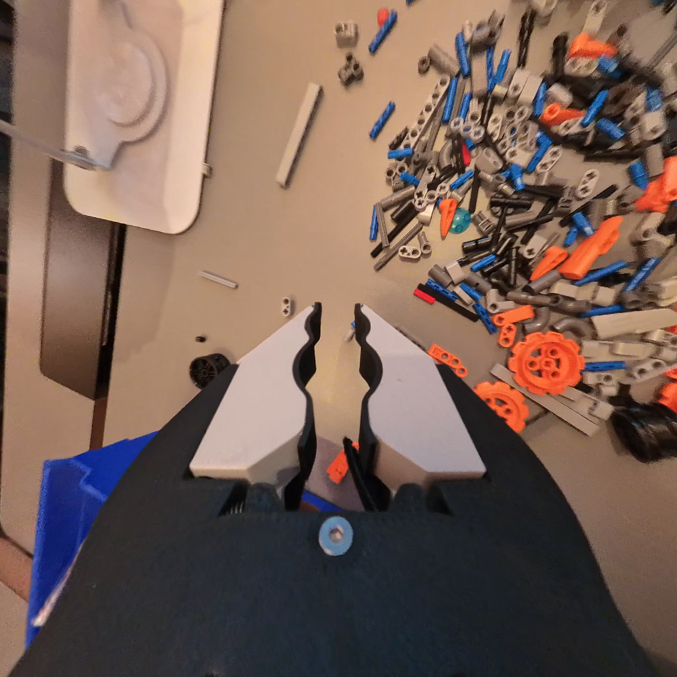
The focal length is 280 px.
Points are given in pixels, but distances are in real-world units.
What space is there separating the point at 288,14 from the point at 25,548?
696 millimetres

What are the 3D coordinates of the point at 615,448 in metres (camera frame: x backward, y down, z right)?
(-0.183, 0.071, 0.178)

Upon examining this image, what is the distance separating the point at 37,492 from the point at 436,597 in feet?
1.832

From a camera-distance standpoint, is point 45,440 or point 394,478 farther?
point 45,440

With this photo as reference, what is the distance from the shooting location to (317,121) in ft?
0.699

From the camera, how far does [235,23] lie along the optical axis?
22.2cm

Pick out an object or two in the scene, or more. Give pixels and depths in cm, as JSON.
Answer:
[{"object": "blue bin", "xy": [69, 513], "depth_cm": 22.0}, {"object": "small grey two-hole connector", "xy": [288, 306], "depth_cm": 23.2}, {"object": "thin grey axle", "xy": [218, 279], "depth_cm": 25.1}]

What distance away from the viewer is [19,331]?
0.350 meters

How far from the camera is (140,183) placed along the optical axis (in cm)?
26.3

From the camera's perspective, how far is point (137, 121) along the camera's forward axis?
249 mm

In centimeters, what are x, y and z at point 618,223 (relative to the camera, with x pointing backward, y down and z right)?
(-16.2, -6.6, 16.0)

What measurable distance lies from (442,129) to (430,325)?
132mm

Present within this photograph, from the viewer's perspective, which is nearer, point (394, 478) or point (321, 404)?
point (394, 478)

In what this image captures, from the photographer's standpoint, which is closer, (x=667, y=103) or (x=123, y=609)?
(x=123, y=609)

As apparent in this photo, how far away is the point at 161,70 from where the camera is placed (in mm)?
237

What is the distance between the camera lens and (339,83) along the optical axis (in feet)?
0.672

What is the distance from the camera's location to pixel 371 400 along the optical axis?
81 millimetres

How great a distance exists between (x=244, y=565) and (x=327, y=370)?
0.626ft
